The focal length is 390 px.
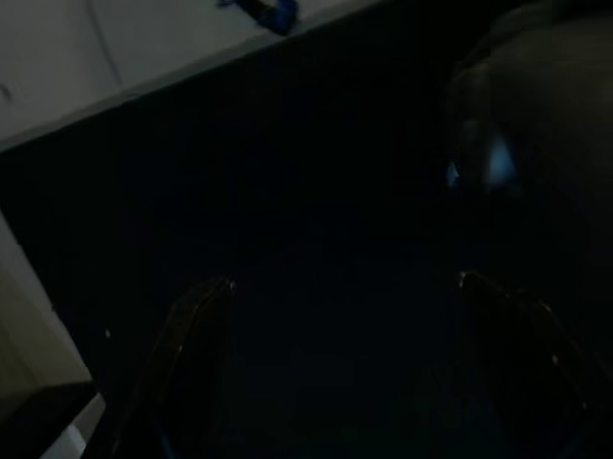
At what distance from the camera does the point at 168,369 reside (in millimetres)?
72
